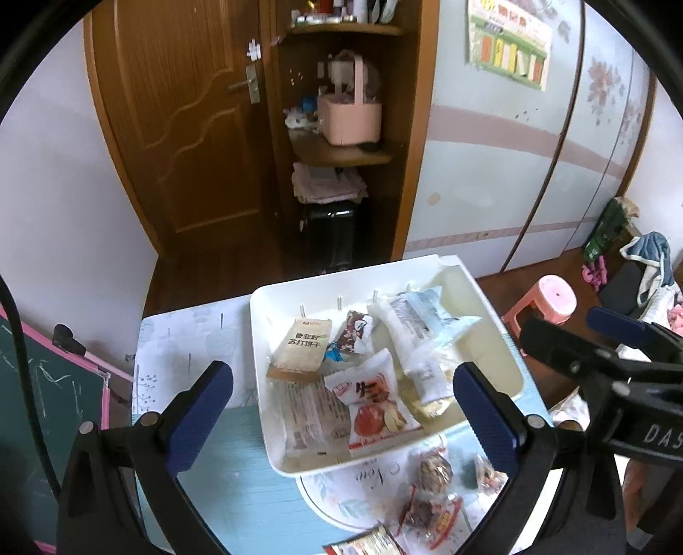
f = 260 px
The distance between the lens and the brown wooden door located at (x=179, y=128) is 90.1 cm.
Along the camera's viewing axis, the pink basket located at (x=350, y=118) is 69.3 cm out.
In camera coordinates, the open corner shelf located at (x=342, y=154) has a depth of 74.2 cm.
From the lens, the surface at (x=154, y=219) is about 121.2 cm away.
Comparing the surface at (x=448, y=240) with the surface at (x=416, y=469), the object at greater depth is the surface at (x=448, y=240).
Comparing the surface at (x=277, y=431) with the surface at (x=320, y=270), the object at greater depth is the surface at (x=320, y=270).
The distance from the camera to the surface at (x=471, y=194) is 85.9 cm.
